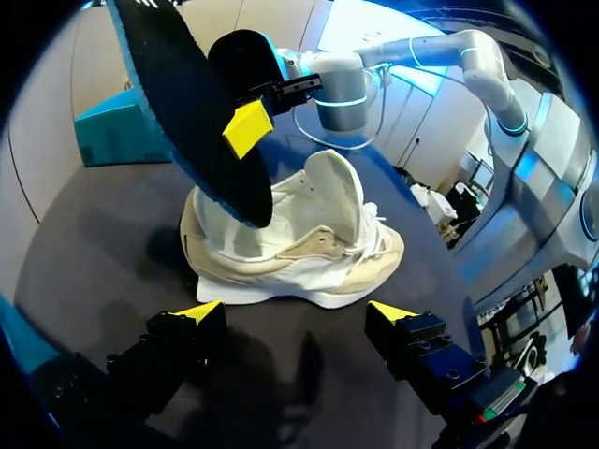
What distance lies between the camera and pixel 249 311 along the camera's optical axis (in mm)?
204

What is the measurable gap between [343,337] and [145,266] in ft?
0.869

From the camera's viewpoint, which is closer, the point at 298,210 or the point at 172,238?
the point at 298,210

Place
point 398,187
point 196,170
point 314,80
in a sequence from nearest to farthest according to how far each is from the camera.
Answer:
point 196,170 → point 314,80 → point 398,187

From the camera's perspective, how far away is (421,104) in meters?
1.631

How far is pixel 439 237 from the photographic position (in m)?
0.409

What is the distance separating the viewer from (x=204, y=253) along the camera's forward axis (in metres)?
0.155

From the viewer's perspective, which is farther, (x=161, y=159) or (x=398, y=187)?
(x=398, y=187)

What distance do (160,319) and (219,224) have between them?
99 millimetres

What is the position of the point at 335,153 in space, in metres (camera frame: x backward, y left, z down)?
(-0.144, -0.030, -0.058)

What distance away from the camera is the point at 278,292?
204mm

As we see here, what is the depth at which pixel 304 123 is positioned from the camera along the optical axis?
66.4cm

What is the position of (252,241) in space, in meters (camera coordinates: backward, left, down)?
(-0.179, 0.041, 0.012)

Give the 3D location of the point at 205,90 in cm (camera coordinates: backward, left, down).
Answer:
(-8.5, 5.4, -8.1)

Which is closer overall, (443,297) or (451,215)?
(443,297)

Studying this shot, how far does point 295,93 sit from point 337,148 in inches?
17.91

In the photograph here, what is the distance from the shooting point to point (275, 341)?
0.619 ft

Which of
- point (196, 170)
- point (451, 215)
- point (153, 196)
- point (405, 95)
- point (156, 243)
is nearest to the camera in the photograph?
point (196, 170)

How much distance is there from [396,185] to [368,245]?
0.407 m

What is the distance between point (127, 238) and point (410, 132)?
2650 mm

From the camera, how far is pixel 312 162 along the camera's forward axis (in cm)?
16.8

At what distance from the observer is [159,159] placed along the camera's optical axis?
327 millimetres

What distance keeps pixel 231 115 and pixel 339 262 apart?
0.159 metres
